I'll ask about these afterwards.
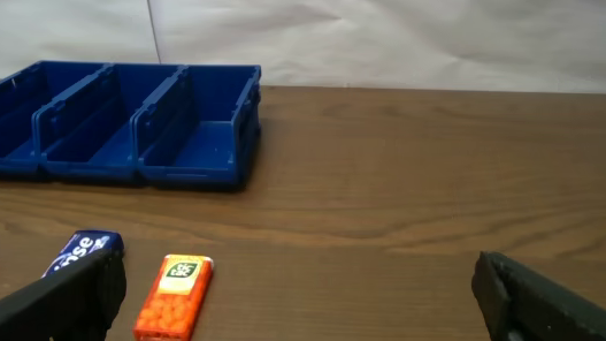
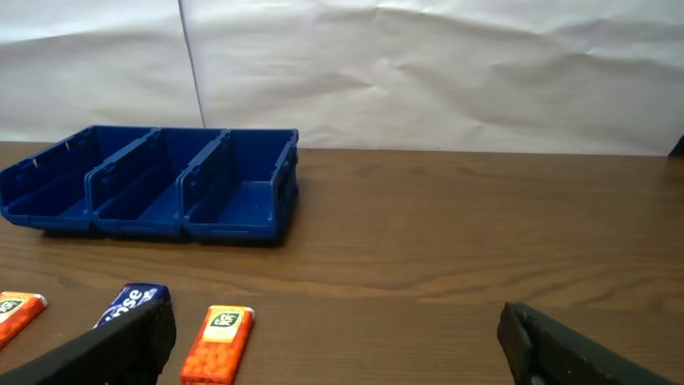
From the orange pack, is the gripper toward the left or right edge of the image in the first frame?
right

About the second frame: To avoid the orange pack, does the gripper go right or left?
right

